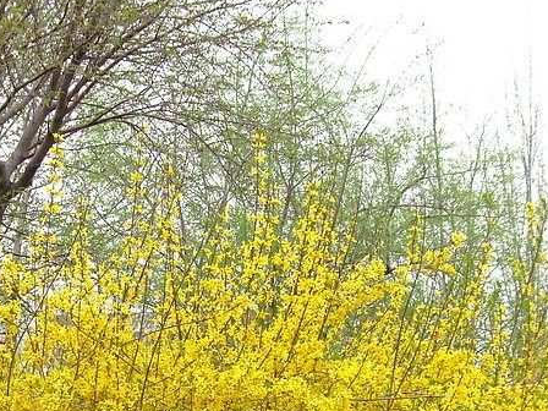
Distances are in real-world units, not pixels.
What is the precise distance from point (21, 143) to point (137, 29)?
4.17 ft

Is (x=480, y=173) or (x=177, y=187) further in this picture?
(x=480, y=173)

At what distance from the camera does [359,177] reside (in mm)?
12043

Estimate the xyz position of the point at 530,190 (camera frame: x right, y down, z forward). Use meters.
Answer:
(3.99, -0.22, 18.86)

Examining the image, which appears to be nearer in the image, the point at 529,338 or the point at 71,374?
the point at 71,374

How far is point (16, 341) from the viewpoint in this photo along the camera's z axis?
15.1 ft

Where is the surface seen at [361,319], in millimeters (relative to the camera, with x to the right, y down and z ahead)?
(409, 538, 5522)

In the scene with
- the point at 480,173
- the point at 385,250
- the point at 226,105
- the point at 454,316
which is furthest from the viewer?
the point at 480,173

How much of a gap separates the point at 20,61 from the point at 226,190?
1516 millimetres

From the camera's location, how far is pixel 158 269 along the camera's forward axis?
4.99 metres

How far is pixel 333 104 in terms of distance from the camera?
12603 mm

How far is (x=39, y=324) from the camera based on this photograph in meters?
4.47

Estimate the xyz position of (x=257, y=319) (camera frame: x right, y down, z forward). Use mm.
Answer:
(-69, 479, 4889)

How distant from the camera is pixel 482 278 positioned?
5.33 metres

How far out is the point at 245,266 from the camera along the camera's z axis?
15.4 feet

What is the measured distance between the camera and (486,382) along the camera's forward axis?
4.87 meters

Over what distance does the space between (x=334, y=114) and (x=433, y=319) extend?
23.0 ft

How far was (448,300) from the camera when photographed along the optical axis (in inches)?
204

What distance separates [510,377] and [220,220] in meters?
1.89

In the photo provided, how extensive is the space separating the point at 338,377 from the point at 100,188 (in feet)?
19.2

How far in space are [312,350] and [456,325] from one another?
2.41 ft

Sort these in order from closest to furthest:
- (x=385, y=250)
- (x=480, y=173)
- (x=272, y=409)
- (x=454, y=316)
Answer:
(x=272, y=409), (x=454, y=316), (x=385, y=250), (x=480, y=173)
